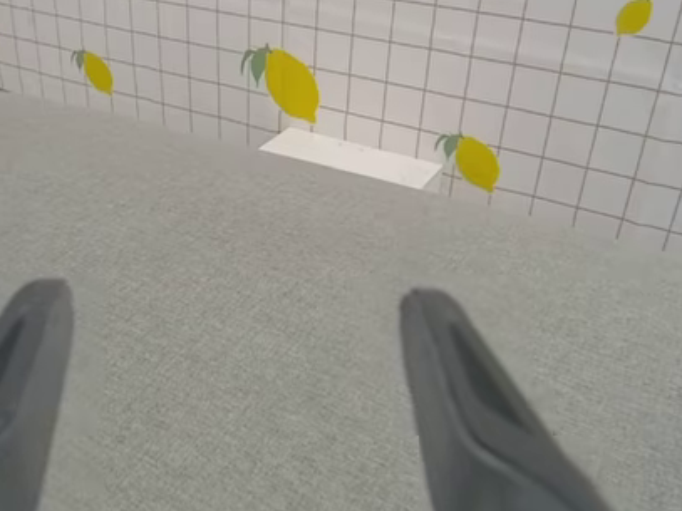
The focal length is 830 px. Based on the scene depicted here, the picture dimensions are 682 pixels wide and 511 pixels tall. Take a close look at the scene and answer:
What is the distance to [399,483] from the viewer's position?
0.986ft

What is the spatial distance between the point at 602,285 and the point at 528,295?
4.2cm

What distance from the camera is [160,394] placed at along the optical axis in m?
0.327

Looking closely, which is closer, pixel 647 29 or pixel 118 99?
pixel 647 29

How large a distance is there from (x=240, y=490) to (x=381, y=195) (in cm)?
24.1

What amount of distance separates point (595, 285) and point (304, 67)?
2.327ft

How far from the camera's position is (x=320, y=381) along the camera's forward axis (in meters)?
0.342

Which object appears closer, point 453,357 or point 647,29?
point 453,357

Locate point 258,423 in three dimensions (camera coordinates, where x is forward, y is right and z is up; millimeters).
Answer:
(319, -31, -64)

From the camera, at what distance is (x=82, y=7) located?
1168 mm

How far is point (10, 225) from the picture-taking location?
16.85 inches

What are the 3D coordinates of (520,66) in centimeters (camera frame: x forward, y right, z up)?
(95.5, 19.6, 21.0)

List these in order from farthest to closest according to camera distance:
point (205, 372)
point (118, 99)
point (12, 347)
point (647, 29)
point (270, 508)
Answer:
point (118, 99)
point (647, 29)
point (205, 372)
point (270, 508)
point (12, 347)

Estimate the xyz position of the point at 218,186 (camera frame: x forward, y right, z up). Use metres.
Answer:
(0.486, -0.071, 0.040)

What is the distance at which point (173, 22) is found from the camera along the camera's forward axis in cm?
111.7

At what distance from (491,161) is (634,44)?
0.667 ft

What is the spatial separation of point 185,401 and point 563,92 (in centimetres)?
73.1

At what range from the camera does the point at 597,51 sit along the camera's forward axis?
91.4cm

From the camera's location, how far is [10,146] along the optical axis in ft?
1.707

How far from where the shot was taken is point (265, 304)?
384 mm

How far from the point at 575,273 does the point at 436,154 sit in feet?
2.059

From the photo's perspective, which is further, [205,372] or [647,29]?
[647,29]

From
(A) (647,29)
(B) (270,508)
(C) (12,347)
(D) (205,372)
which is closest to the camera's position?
(C) (12,347)
